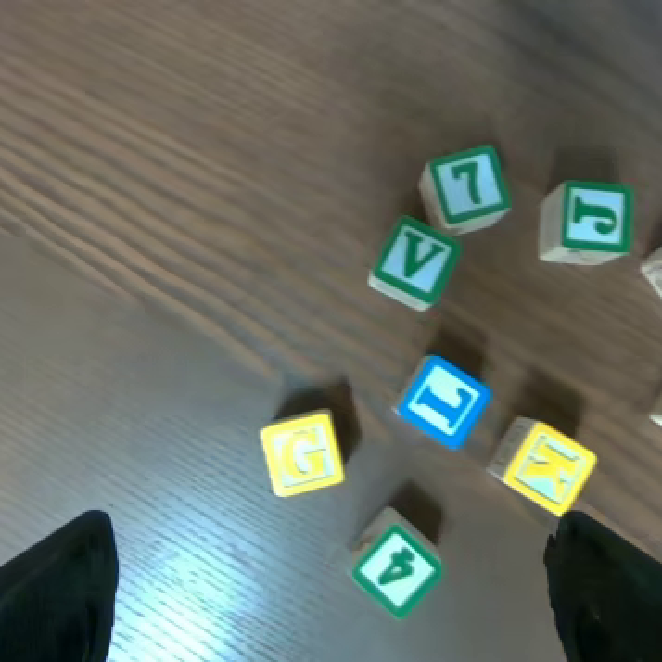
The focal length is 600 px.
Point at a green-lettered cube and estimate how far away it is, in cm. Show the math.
Position in the image: (585, 206)
Endpoints: (540, 223), (631, 223)
Size in the image = 631 − 540 = 91 px
Real size ≈ 3.8 cm
Depth = focal length × real size ÷ size in the image = 600 × 3.8 ÷ 91 = 25.1 cm
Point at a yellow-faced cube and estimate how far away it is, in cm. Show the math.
Position in the image: (299, 444)
Endpoints: (294, 418), (311, 491)
Size in the image = √((311 − 294)² + (491 − 418)²) = 75 px
Real size ≈ 3.1 cm
Depth = focal length × real size ÷ size in the image = 600 × 3.1 ÷ 75 = 24.8 cm
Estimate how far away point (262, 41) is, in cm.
29.8
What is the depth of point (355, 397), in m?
0.286
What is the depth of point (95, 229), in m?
0.294
